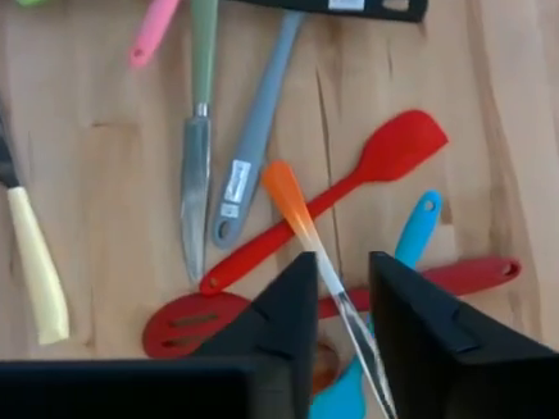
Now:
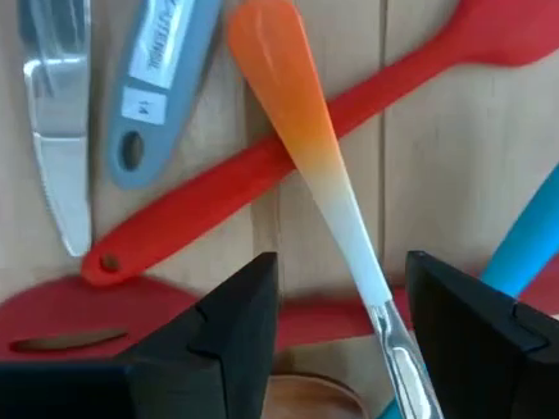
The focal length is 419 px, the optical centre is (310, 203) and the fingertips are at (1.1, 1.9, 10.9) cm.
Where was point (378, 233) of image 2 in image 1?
[337, 262]
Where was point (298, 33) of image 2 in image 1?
[291, 176]
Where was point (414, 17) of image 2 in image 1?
[342, 164]
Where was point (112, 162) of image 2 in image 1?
[215, 235]
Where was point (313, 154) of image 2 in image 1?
[301, 225]
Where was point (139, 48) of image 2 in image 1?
[228, 187]
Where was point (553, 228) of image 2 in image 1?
[412, 248]
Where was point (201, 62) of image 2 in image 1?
[252, 191]
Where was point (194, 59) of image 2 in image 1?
[249, 190]
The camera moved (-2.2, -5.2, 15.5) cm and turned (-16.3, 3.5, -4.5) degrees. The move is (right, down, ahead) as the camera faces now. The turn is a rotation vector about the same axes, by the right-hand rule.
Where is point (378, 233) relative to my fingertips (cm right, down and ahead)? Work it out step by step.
In image 1: (337, 262)
Lens distortion: small
Without the rotation = (337, 262) rotated by (16.3, -3.5, 4.5) degrees = (311, 143)
Disparity in y = 143 − 233 = -90 px
Pixels from centre = 143 − 203 = -60 px
Depth = (focal length × move down − pixels from centre × move ahead) ÷ disparity = (419 × (-5.2) − (-60) × 15.5) ÷ (-90) = (-2178.8 − (-930)) ÷ (-90) = -1248.8 ÷ (-90) = 13.9 cm
Right of the camera = (x − centre x) × depth ÷ focal length = (378 − 310) × 13.9 ÷ 419 = 2.3 cm
Down from the camera = (y − centre y) × depth ÷ focal length = (233 − 203) × 13.9 ÷ 419 = 1.0 cm
From the fingertips = (right, down, depth) − fingertips = (2.3, 1.0, 13.9) − (1.1, 1.9, 10.9) = (1.2, -0.9, 3.0) cm
Is that point where the fingertips would close? no
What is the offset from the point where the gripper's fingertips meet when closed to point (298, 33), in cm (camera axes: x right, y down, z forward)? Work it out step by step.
In image 1: (291, 176)
Lens distortion: small, but the point shifts too little to triangulate reliably
Estimated depth ≈ 11.8 cm
Right of the camera = (x − centre x) × depth ÷ focal length = (298 − 310) × 11.8 ÷ 419 = -0.3 cm
Down from the camera = (y − centre y) × depth ÷ focal length = (33 − 203) × 11.8 ÷ 419 = -4.8 cm
From the fingertips = (right, down, depth) − fingertips = (-0.3, -4.8, 11.8) − (1.1, 1.9, 10.9) = (-1.4, -6.7, 0.9) cm
Is that point where the fingertips would close? no
